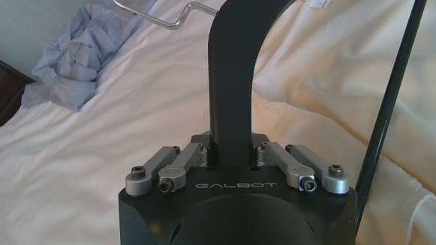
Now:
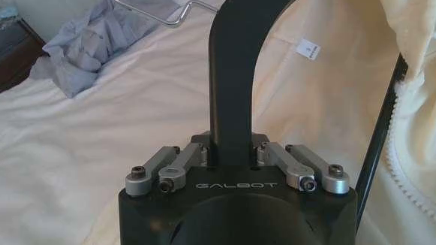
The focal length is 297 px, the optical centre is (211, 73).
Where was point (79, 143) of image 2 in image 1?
[106, 146]
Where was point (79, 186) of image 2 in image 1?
[123, 179]
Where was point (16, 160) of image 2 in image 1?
[44, 181]
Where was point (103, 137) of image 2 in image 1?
[128, 133]
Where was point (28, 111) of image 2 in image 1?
[36, 137]
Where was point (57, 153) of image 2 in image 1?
[86, 161]
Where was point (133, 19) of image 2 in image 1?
[114, 22]
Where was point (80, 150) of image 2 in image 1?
[110, 151]
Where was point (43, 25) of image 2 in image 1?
[14, 56]
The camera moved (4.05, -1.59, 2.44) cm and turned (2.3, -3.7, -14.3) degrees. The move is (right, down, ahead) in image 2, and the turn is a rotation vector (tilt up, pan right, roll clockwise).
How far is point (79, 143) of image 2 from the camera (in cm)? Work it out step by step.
Match in image 1: (106, 146)
Lens distortion: small
Corrected for the turn = (106, 146) rotated by (-2.3, 3.7, 14.3) degrees = (110, 131)
Parallax in x = 110 - 79 = 31 px
Pixels from centre = 110 - 211 = -101 px
Depth = (focal length * move right - pixels from centre * move ahead) / parallax = (297 * 4.05 - (-101) * 2.44) / 31 = (1202.85 - (-246.44)) / 31 = 1449.29 / 31 = 46.8 cm
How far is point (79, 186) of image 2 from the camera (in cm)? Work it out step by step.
Match in image 1: (123, 179)
Lens distortion: small
Corrected for the turn = (123, 179) rotated by (-2.3, 3.7, 14.3) degrees = (118, 168)
Parallax in x = 118 - 79 = 39 px
Pixels from centre = 118 - 211 = -93 px
Depth = (focal length * move right - pixels from centre * move ahead) / parallax = (297 * 4.05 - (-93) * 2.44) / 39 = (1202.85 - (-226.92)) / 39 = 1429.77 / 39 = 36.7 cm
